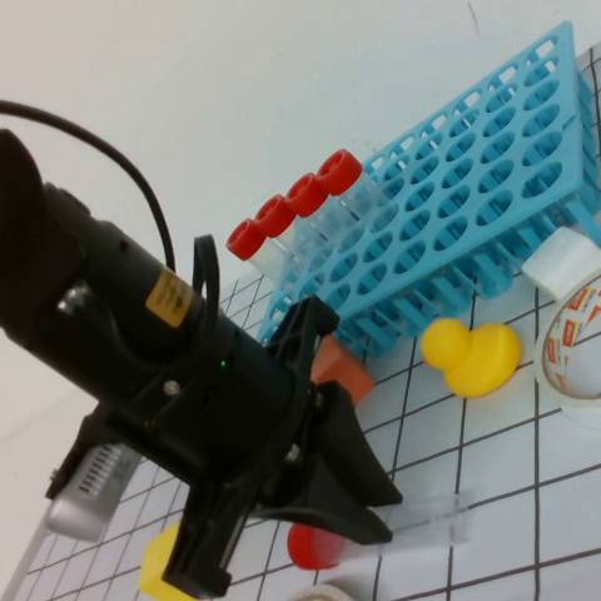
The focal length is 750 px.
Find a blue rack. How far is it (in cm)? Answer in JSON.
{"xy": [482, 180], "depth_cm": 46.5}
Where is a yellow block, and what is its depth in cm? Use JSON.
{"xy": [159, 547], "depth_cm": 47.4}
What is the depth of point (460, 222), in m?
0.457
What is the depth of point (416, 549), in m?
0.380
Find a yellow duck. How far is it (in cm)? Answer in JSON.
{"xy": [477, 359], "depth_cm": 40.6}
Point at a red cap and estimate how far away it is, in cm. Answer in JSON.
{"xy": [341, 172], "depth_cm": 51.5}
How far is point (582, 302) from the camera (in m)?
0.394
